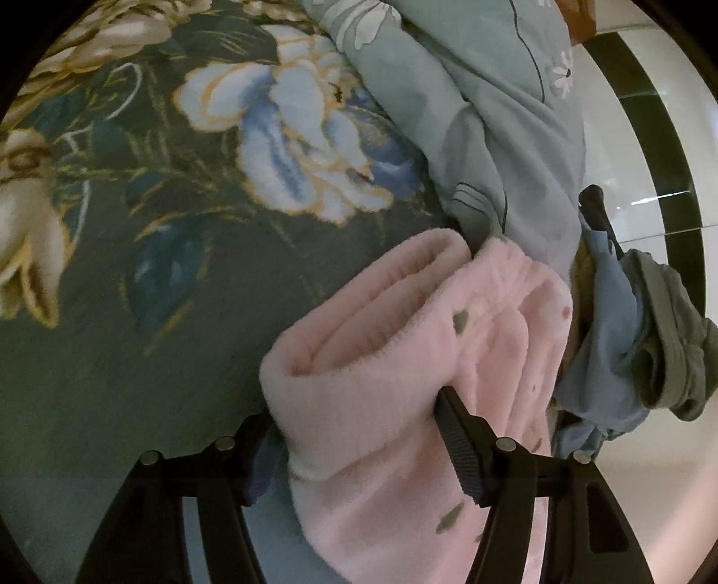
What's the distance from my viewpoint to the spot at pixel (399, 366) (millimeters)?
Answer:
About 99 mm.
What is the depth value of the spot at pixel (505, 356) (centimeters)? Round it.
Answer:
About 13 cm.
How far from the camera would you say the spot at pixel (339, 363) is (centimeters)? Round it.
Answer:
About 11 cm.
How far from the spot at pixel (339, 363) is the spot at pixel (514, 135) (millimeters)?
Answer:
About 204 mm.
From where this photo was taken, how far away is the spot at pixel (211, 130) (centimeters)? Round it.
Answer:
About 10 cm.
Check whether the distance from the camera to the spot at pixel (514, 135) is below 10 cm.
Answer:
No.
